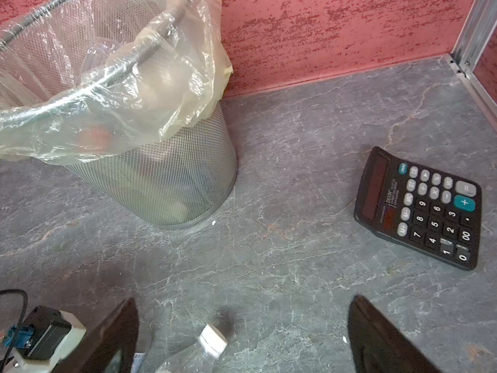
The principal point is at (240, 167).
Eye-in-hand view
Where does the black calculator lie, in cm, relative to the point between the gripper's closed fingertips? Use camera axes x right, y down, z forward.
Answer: (23.9, 0.3, 24.3)
